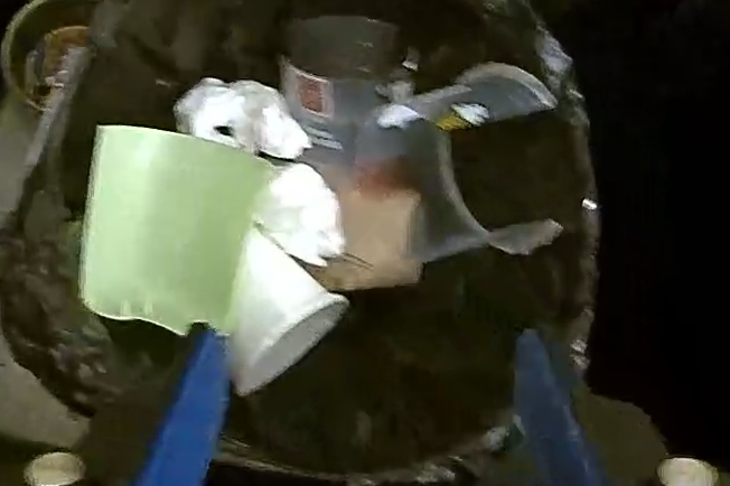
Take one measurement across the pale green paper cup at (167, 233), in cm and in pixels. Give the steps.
Real size ≈ 8.4 cm
Opposite edges: (149, 321), (188, 136)
Size in the image = √((188 - 149)² + (321 - 136)²) = 189 px
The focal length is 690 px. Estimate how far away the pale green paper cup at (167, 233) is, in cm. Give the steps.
Depth = focal length × real size / size in the image = 690 × 8.4 / 189 = 30.7 cm
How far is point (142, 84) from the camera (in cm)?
31.2
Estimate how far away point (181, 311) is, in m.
0.290
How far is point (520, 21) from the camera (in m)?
0.307
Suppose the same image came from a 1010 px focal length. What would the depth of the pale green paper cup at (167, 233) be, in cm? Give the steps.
Depth = focal length × real size / size in the image = 1010 × 8.4 / 189 = 44.9 cm
